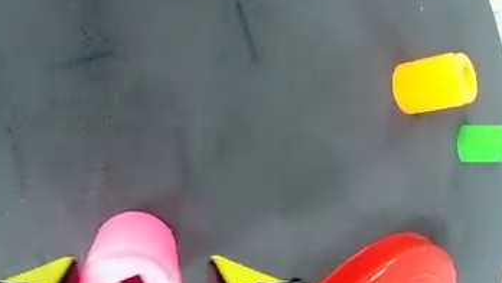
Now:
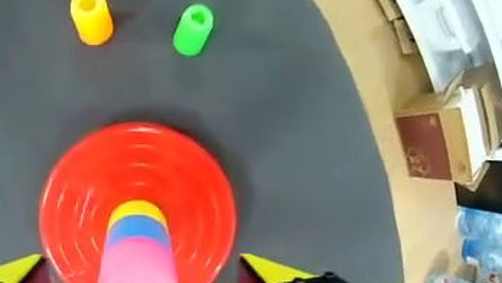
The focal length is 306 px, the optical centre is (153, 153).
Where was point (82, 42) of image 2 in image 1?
[401, 98]
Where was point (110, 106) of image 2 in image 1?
[408, 206]
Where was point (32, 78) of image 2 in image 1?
[333, 125]
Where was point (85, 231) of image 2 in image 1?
out of view
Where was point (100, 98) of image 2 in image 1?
[403, 192]
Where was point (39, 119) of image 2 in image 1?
[328, 201]
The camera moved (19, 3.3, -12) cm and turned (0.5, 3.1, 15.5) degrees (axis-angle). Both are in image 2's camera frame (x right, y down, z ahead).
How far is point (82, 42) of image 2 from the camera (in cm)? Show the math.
In image 1: (401, 98)
Lens distortion: too large to triangulate
Depth ≈ 26.2 cm
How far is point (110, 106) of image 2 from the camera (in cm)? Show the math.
In image 1: (408, 206)
Lens distortion: too large to triangulate
Depth ≈ 26.5 cm
